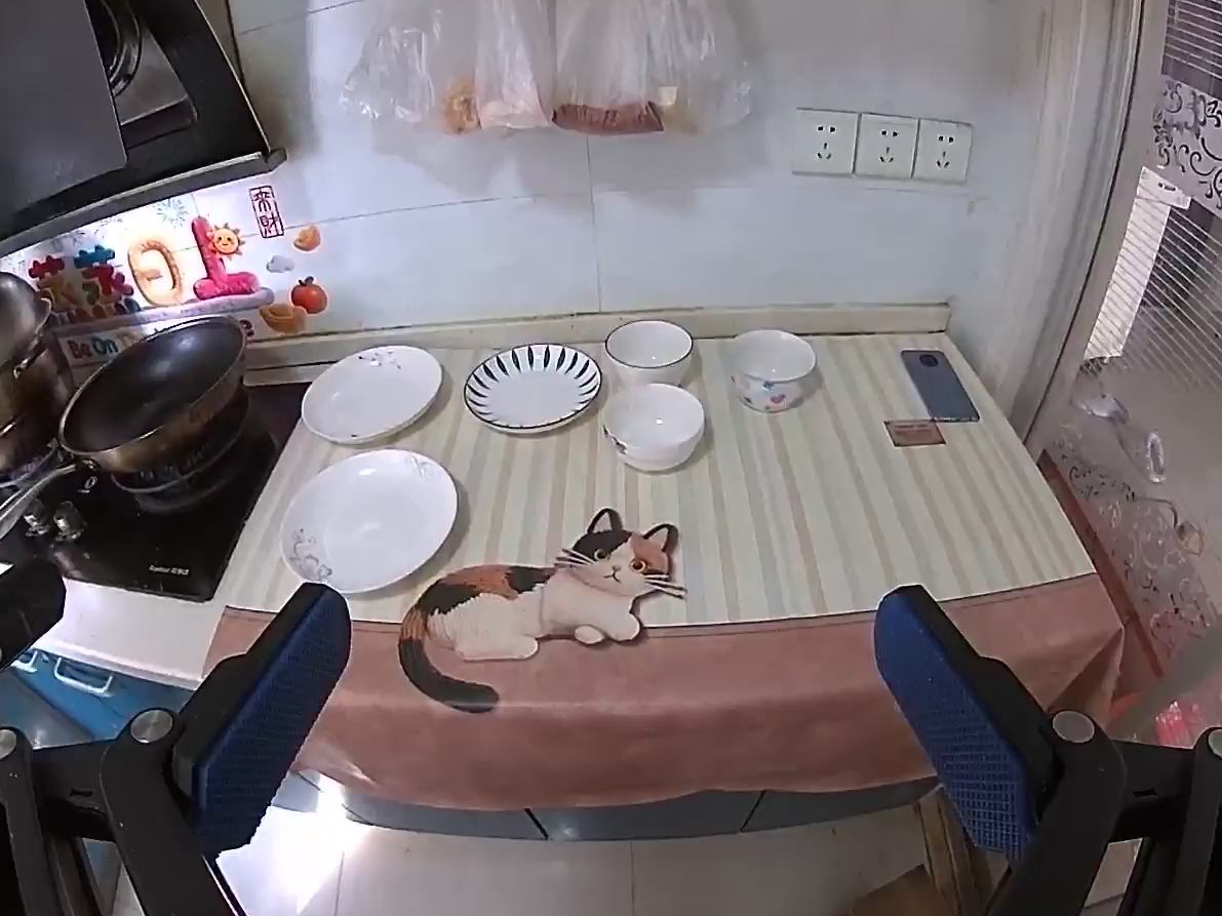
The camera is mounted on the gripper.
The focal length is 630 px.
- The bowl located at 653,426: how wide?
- 11.7 cm
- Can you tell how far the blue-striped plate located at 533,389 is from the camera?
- 81.1 cm
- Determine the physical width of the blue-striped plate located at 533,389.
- 17.8 cm
